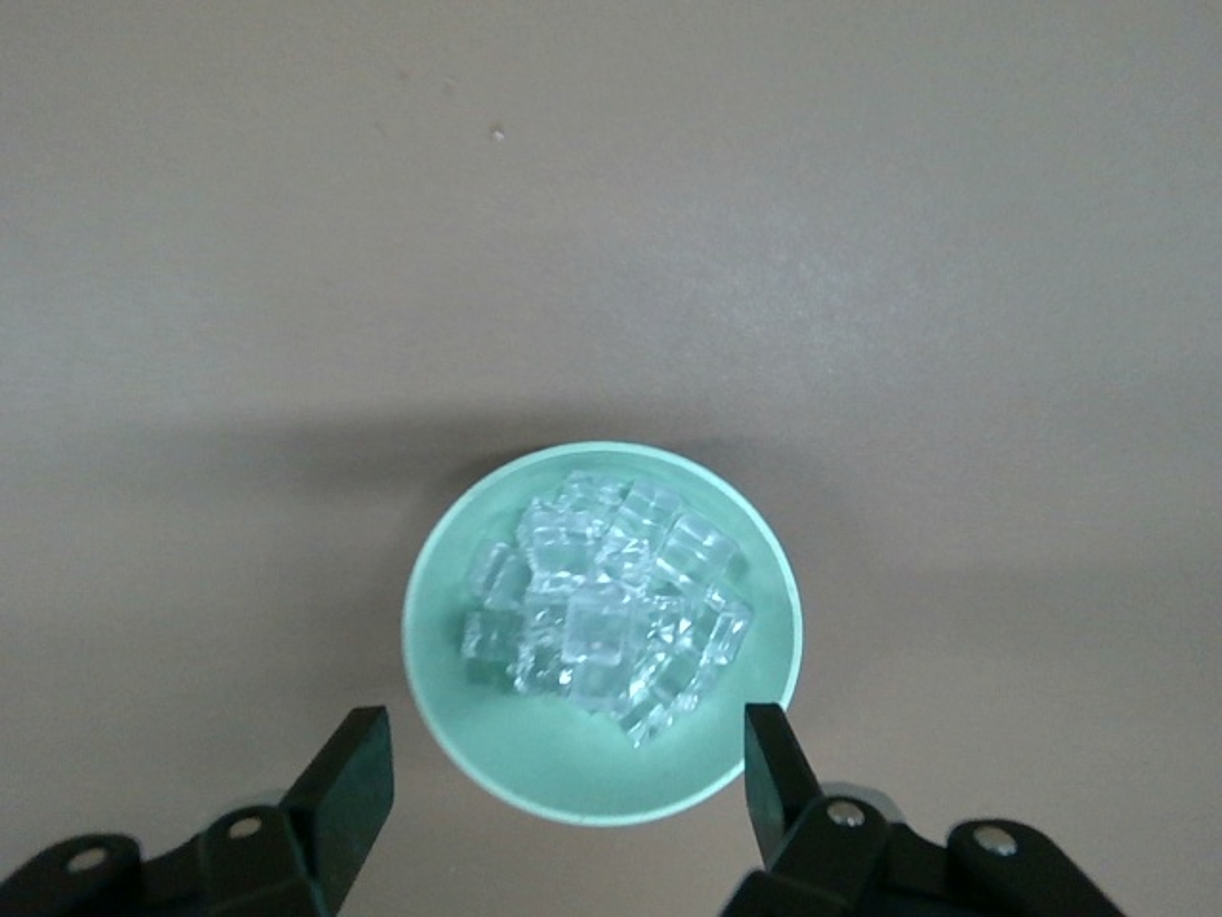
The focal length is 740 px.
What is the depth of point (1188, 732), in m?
0.306
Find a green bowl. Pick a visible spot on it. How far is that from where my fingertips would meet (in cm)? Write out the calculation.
Where the fingertips would meet: pixel (566, 730), depth ≈ 16.4 cm
Green bowl: pixel (562, 763), depth ≈ 27.8 cm
Forward = object depth − fingertip depth = 27.8 − 16.4 = 11.4 cm
Right of the fingertips ≈ -0.9 cm
Down from the fingertips ≈ 5.4 cm
Distance = √(forward² + right² + down²) = √(11.4² + (-0.9)² + 5.4²) = 12.6 cm
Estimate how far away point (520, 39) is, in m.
0.277
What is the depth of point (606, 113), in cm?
28.0
